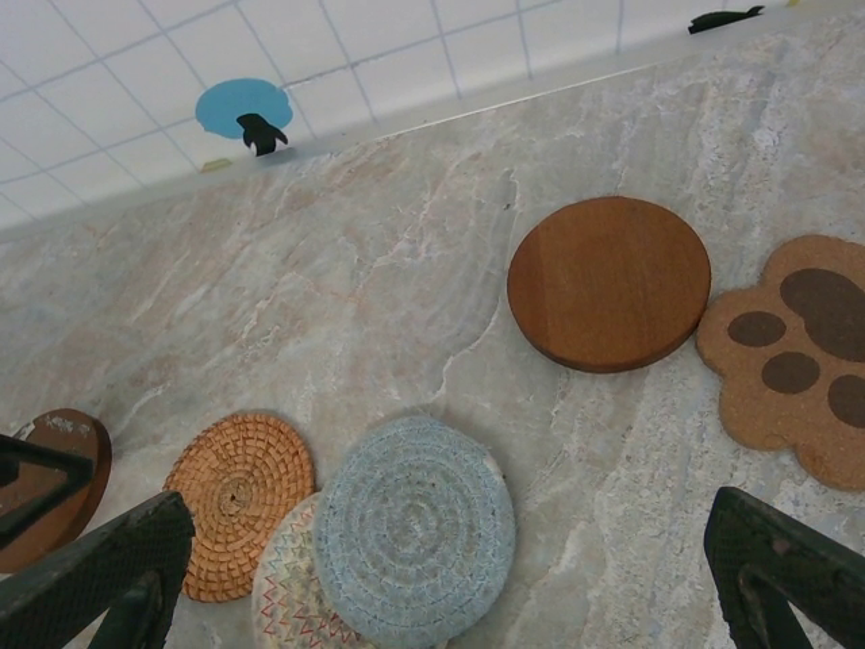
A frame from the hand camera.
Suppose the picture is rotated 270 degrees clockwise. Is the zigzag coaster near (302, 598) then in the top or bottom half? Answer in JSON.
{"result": "bottom"}
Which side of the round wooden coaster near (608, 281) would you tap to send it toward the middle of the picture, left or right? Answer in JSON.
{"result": "right"}
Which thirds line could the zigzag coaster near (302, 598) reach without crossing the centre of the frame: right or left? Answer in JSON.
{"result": "left"}
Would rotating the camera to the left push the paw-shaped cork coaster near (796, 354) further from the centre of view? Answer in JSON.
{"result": "yes"}
